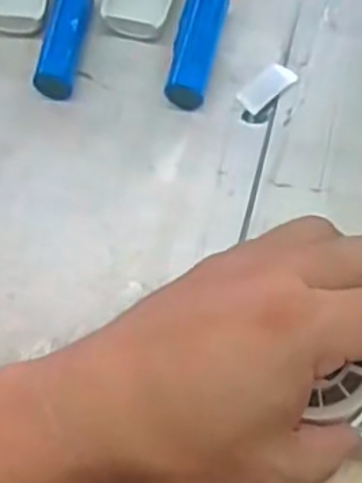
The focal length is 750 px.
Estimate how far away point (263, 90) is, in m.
0.42
